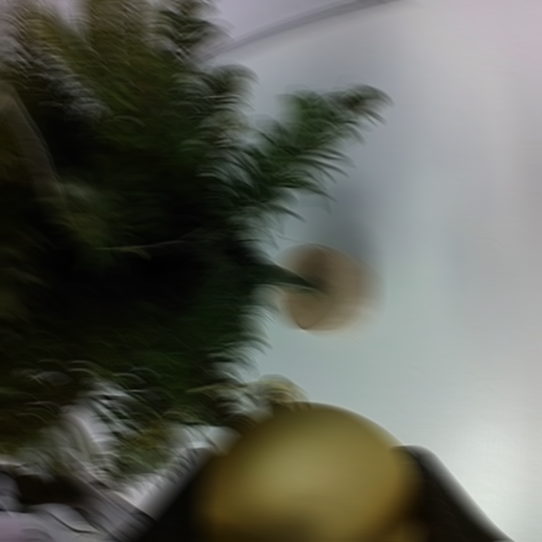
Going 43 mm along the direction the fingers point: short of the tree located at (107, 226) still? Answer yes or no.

no

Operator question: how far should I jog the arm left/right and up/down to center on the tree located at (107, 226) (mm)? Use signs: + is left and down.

[50, -60]

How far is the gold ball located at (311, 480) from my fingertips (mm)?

23

